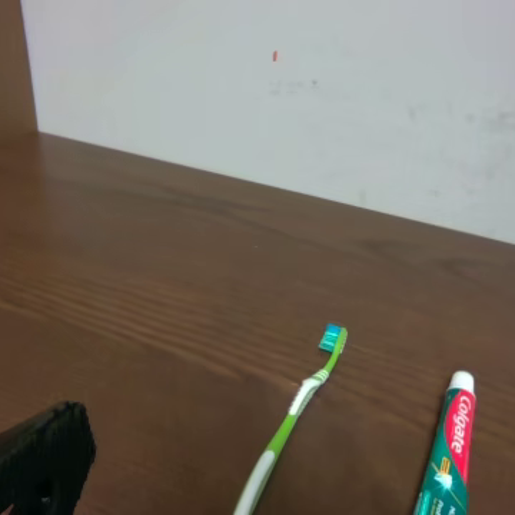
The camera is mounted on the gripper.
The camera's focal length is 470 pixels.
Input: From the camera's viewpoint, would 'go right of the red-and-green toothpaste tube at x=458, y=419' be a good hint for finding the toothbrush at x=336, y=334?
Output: no
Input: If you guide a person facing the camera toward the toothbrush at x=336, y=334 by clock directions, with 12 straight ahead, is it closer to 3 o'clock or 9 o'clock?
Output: 9 o'clock
